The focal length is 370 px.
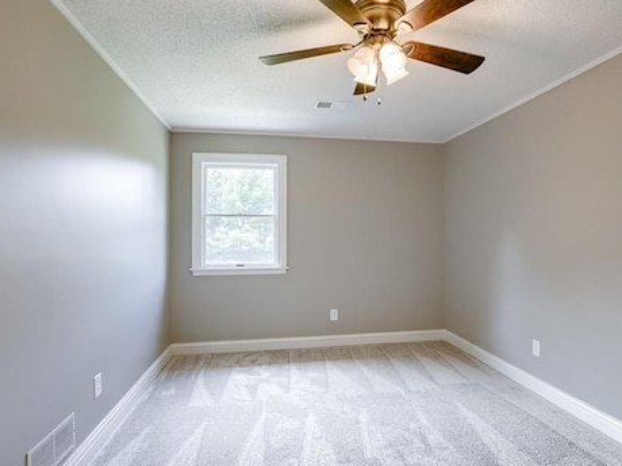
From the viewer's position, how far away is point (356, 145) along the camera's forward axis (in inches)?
173

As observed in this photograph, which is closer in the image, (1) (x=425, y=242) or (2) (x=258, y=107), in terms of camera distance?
(2) (x=258, y=107)

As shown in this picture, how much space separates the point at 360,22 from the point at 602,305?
232 cm

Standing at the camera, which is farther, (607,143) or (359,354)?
(359,354)

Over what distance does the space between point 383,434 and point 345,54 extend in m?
2.45

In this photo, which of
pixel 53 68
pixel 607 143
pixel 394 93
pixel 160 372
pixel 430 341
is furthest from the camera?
pixel 430 341

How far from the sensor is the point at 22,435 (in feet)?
5.37

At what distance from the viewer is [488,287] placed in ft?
11.7

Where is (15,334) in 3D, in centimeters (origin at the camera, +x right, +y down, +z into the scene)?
(-121, 42, 161)

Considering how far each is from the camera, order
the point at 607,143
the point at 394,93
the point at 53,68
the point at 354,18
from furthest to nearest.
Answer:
the point at 394,93, the point at 607,143, the point at 53,68, the point at 354,18

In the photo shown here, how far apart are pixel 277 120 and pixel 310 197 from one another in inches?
37.6

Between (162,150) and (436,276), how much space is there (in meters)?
3.39

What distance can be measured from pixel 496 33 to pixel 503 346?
2.64 metres

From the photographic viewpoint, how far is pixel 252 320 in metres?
4.23

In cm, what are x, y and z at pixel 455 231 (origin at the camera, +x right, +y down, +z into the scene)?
(171, -1, 423)

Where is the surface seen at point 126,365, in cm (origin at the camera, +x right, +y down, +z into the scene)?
(-135, 99, 281)

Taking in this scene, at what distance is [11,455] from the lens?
1.57 metres

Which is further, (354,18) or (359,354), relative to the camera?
(359,354)

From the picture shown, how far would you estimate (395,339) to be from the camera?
4365 millimetres

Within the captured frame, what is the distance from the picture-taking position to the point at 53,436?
1860 mm

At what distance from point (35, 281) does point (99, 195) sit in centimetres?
78

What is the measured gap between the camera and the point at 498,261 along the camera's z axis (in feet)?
11.2

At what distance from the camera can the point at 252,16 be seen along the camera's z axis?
199 cm
